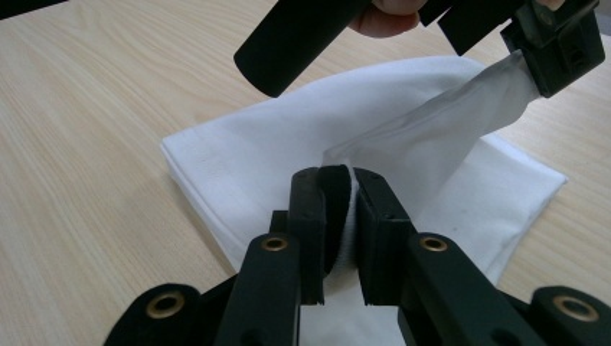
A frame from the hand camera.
Q1. Give me the depth of the cloth at 252,160. In centimetres, please.
A1. It's 19.9 cm away.

Q2. Which has the lower depth value, the surface at 258,274 or the surface at 94,130?
A2. The surface at 258,274, I think.

Q3. Between the surface at 201,299 and the cloth at 252,160, what's the distance? In centimetres, please.
A3. That's roughly 14.3 cm.

Q4. how far apart the surface at 94,130 and the surface at 467,179
In centimetres, please.
A4. 25.9 cm or so.

Q5. What depth would a depth sensor at the camera report for the surface at 211,116? In centimetres, please.
A5. 23.6 cm, roughly.

Q6. how about the surface at 175,291, is it farther than 3 cm from the camera
A6. yes

